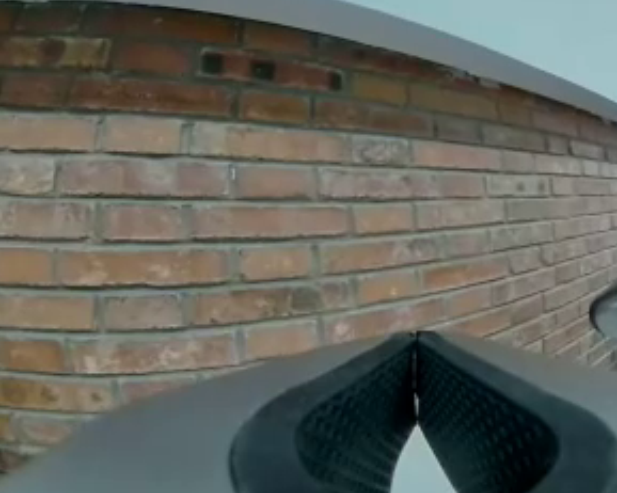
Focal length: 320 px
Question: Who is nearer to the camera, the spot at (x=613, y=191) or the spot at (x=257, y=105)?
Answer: spot at (x=257, y=105)

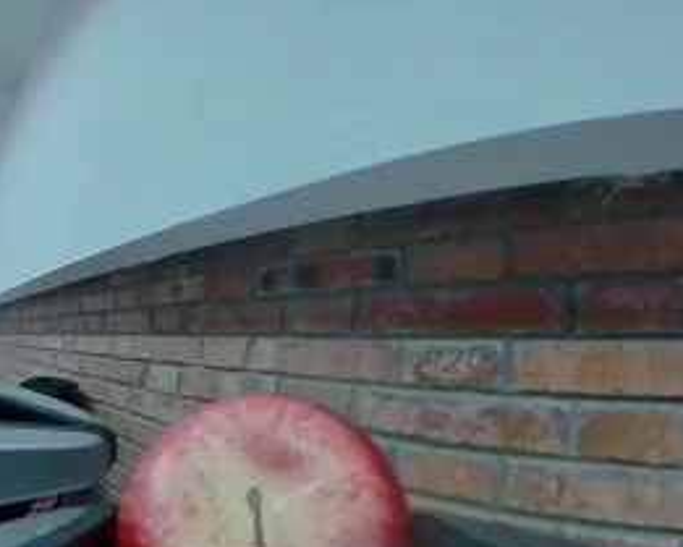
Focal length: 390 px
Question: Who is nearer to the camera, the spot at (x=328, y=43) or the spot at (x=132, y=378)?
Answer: spot at (x=328, y=43)

